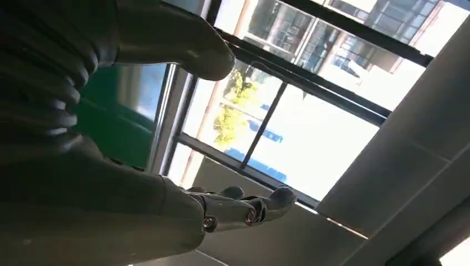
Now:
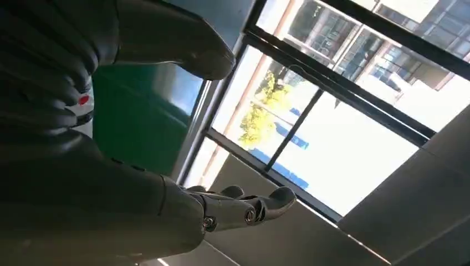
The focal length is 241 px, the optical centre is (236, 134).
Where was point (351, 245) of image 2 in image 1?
[331, 228]
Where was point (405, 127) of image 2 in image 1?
[366, 111]
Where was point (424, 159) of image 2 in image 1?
[385, 137]
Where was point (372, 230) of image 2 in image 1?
[349, 211]
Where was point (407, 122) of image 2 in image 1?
[367, 106]
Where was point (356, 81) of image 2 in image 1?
[319, 72]
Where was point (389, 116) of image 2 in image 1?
[351, 102]
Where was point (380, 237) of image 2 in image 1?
[357, 217]
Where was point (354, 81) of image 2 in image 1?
[317, 72]
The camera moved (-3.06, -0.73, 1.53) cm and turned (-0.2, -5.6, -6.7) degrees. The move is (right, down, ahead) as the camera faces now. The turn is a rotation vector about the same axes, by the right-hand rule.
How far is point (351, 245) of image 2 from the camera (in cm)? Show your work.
Same point in image 1: (331, 228)
Lens distortion: small
With the camera's turn undone = (331, 228) rotated by (0.2, 5.6, 6.7) degrees = (347, 243)
Disparity in x = 347 - 351 = -4 px, too small to triangulate
Estimated depth: about 260.6 cm
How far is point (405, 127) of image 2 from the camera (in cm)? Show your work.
Same point in image 1: (366, 111)
Lens distortion: small
With the camera's turn undone = (366, 111) rotated by (0.2, 5.6, 6.7) degrees = (400, 126)
Disparity in x = 400 - 405 = -5 px, too small to triangulate
Estimated depth: about 219.6 cm
